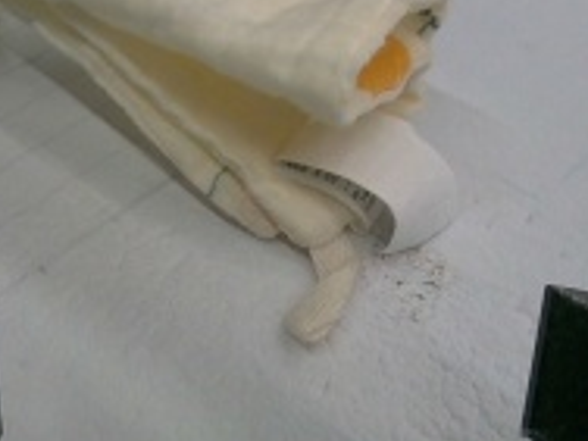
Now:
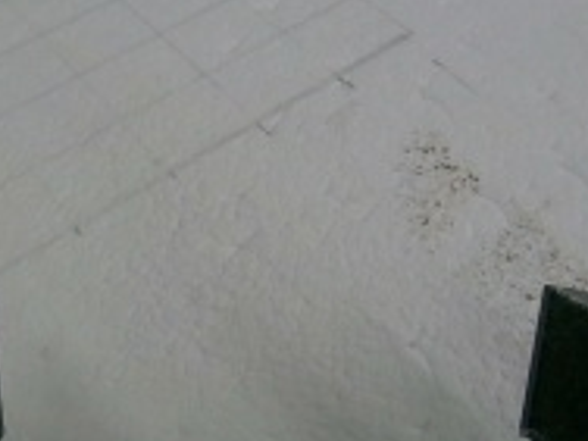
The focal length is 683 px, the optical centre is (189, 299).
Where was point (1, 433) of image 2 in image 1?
out of view
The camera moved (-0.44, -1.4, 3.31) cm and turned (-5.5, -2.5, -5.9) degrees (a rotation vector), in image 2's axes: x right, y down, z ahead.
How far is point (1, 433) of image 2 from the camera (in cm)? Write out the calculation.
Match in image 1: out of view, so can't triangulate
Estimated depth ≈ 11.8 cm
